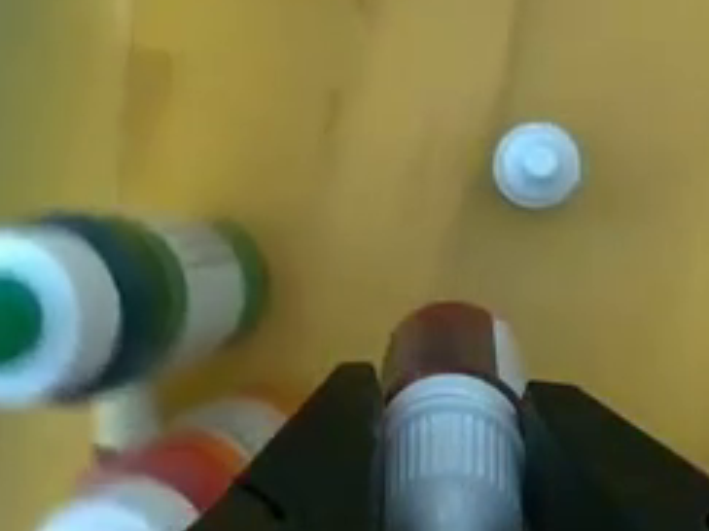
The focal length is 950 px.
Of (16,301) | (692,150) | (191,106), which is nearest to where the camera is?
(16,301)

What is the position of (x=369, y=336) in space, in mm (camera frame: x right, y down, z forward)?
(4, 18, 238)

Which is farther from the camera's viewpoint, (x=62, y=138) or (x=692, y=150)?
(x=62, y=138)

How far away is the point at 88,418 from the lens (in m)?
0.245

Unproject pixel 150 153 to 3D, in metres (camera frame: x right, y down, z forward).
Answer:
(-0.053, -0.029, 0.246)

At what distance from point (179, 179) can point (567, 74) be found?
10.1 cm

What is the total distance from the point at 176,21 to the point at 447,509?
0.601ft

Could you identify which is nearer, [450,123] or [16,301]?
[16,301]

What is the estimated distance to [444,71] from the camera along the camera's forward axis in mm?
232

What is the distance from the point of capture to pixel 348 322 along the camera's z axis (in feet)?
0.783

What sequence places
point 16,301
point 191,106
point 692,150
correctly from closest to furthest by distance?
1. point 16,301
2. point 692,150
3. point 191,106

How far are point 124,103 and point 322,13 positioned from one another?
5.7 cm

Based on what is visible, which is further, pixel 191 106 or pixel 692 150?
pixel 191 106

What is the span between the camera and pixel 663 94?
0.224 meters

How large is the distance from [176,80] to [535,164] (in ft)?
0.339

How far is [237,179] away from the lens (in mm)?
242

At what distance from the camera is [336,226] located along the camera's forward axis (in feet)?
0.782

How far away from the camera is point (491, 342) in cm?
11.8

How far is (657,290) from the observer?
0.740 ft

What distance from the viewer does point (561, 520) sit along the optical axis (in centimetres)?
9.1

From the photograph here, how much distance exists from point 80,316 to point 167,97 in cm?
10.7

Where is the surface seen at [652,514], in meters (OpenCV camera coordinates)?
(0.023, 0.019, 0.073)

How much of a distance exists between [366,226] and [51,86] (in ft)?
0.299
